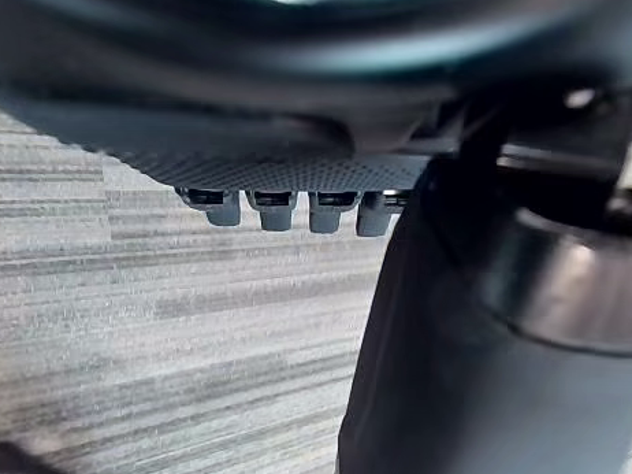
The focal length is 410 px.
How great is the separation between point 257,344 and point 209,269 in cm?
14.4

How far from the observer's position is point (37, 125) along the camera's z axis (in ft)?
0.203

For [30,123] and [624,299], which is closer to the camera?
[624,299]

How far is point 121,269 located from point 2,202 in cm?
15.8

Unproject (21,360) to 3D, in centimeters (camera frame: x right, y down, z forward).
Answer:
(-37.5, 15.7, 49.8)

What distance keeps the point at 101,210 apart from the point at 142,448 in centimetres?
34.1

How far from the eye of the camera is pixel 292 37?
0.050 meters

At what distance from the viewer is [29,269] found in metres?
0.507

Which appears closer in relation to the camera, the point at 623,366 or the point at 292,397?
the point at 623,366

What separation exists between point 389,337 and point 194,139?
0.136ft

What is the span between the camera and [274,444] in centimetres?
64.5

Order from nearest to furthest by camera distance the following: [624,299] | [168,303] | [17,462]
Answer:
[624,299]
[17,462]
[168,303]

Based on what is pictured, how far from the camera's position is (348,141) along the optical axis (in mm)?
62

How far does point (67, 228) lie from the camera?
1.734 ft

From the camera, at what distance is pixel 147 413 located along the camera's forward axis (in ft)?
1.840

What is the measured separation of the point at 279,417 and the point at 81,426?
0.953 ft

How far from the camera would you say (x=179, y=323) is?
0.587m

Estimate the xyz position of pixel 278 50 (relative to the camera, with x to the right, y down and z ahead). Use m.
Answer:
(-0.005, -0.022, 0.051)

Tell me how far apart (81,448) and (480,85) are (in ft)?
2.140

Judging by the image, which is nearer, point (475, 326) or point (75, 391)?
point (475, 326)

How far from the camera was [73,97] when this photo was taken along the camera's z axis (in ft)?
0.182

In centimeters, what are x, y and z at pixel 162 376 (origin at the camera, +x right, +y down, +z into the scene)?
(-22.4, 20.2, 57.2)

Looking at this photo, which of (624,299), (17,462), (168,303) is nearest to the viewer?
(624,299)
